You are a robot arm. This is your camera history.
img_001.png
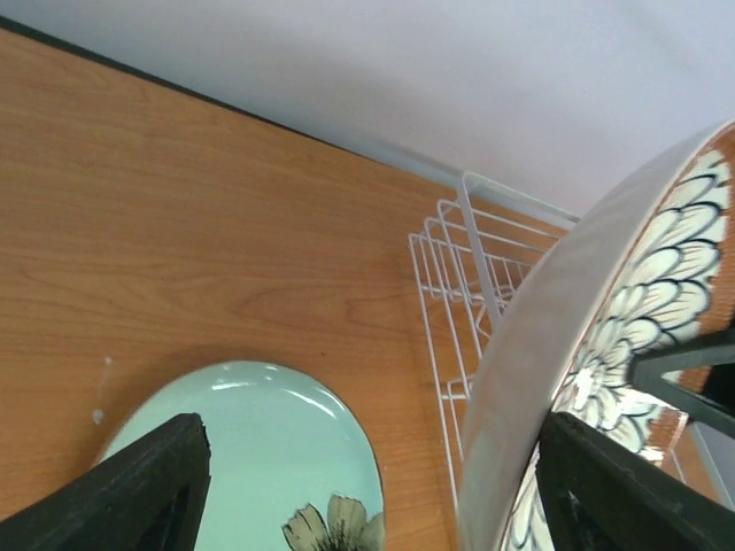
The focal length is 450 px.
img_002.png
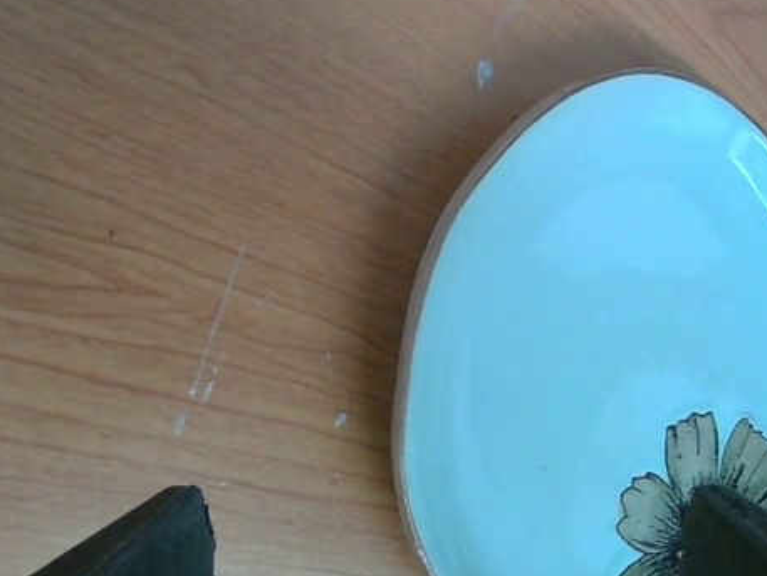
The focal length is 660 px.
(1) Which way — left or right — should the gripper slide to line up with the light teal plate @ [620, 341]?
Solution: right
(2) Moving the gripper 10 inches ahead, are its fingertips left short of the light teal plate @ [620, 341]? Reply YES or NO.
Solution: NO.
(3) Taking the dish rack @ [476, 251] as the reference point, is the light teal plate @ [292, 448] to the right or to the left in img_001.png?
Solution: left
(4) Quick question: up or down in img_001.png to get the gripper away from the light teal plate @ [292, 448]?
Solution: up
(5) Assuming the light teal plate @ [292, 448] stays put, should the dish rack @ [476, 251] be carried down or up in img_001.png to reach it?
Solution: down
